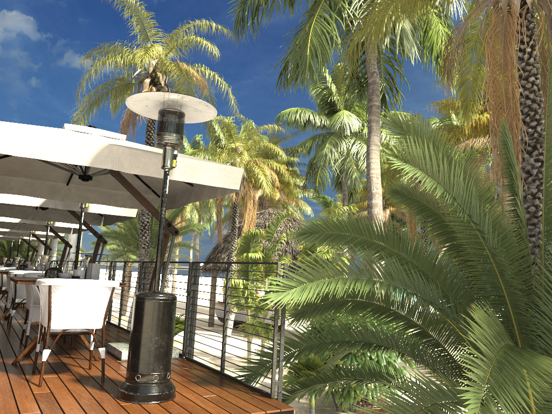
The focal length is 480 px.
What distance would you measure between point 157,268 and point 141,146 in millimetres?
1553

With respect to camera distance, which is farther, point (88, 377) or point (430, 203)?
point (430, 203)

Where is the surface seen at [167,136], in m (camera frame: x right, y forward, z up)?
(-0.81, 3.58, 0.46)

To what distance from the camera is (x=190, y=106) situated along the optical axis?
12.3 feet

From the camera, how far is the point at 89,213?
9168 millimetres

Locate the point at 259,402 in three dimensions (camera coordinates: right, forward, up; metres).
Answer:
(-0.12, 3.38, -1.45)

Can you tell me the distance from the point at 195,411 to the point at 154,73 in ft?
55.2

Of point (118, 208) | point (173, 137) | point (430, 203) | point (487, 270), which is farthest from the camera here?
point (118, 208)

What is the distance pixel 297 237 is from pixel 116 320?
22.5m

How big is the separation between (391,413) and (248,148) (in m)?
19.2

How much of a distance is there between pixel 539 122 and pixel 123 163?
5571mm

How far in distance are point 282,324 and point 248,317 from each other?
10022 millimetres

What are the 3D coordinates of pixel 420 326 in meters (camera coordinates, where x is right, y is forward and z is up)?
(1.47, 4.88, -1.32)

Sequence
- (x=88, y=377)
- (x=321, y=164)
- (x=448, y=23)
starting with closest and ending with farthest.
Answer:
(x=88, y=377), (x=448, y=23), (x=321, y=164)

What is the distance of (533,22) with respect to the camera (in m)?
6.82

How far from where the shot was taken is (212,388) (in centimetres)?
372

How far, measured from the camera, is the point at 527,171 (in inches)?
256

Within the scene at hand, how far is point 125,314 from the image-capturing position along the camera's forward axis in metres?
27.0

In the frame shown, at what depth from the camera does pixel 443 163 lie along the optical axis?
464 cm

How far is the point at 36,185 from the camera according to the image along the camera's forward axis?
5725 millimetres

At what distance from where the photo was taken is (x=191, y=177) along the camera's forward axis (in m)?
4.23

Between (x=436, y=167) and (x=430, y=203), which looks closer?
(x=436, y=167)

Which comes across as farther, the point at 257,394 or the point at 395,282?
the point at 395,282
